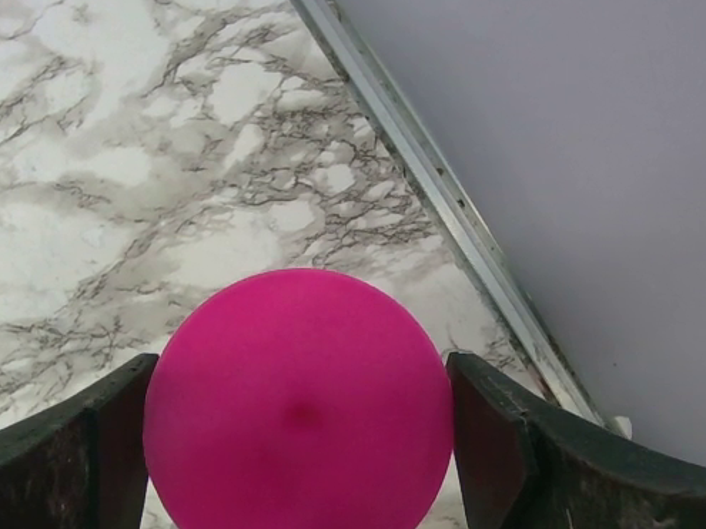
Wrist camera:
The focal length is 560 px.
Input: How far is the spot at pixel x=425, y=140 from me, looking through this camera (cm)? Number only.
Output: 46.2
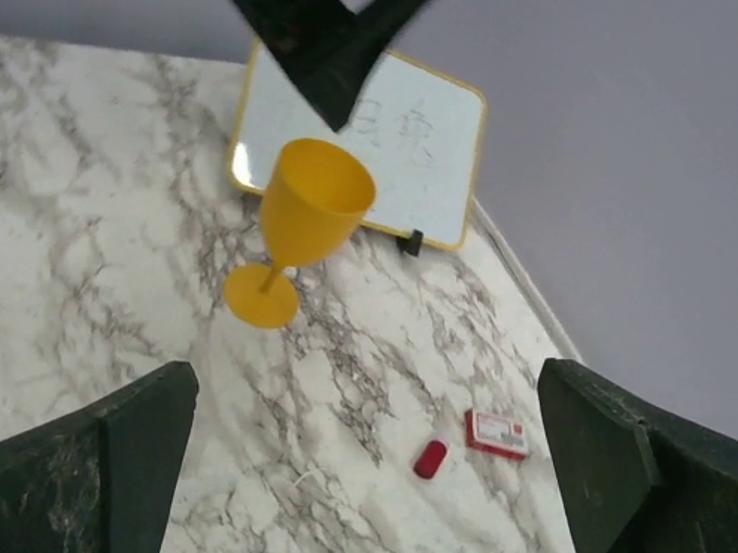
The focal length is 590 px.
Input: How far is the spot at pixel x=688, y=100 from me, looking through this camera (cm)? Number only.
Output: 62.1
